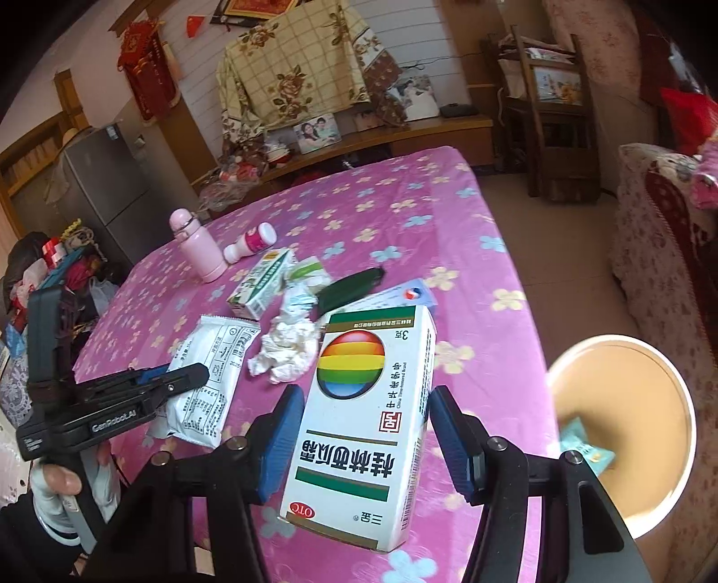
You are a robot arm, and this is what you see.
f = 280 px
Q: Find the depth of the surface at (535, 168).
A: 99.9 centimeters
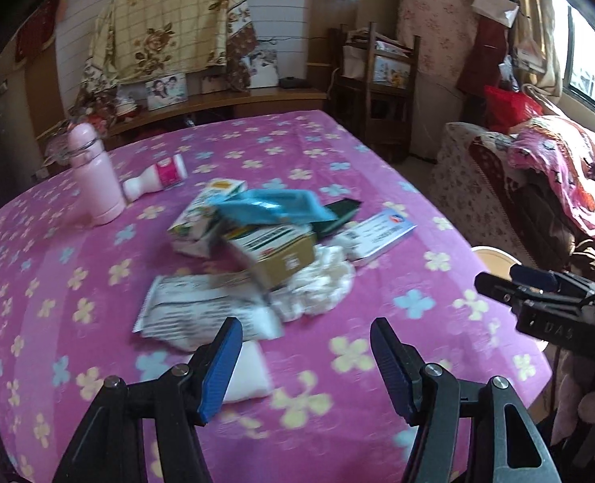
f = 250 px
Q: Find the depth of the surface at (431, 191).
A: 98.9 centimeters
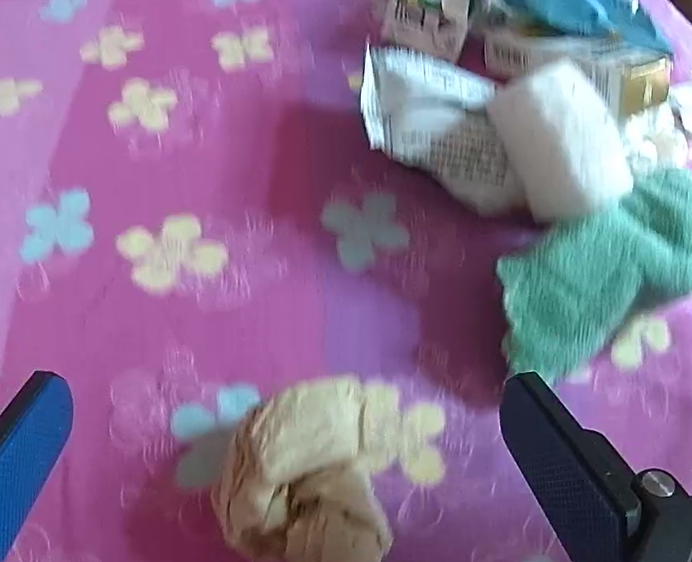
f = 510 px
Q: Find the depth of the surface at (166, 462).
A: 15.6 centimeters
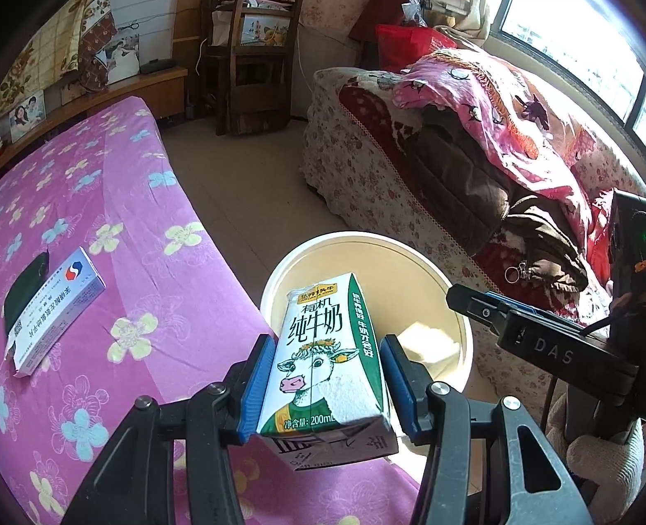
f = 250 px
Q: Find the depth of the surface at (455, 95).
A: 36.7 centimeters
